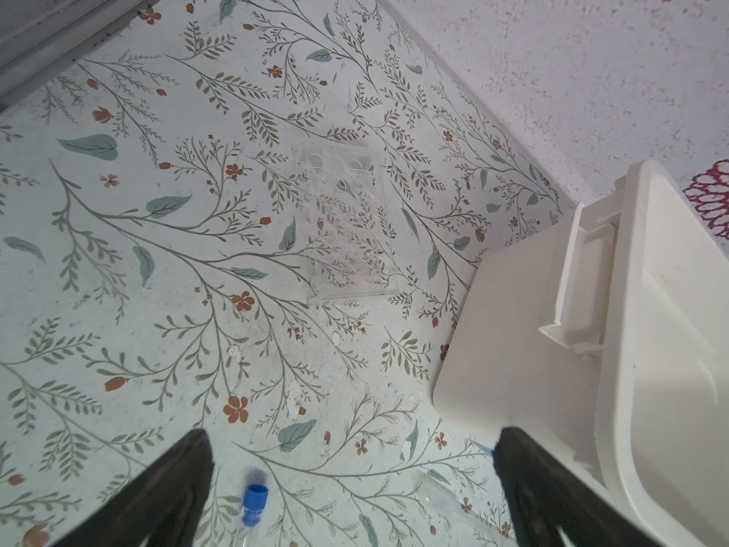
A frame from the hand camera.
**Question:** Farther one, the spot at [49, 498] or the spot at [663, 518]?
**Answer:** spot at [49, 498]

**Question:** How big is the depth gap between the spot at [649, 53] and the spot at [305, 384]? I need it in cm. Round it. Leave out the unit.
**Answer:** 11

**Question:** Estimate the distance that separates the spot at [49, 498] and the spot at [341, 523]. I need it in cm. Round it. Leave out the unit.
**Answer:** 19

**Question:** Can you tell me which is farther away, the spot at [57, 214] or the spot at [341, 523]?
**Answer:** spot at [341, 523]

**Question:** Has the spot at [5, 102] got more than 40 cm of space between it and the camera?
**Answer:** no

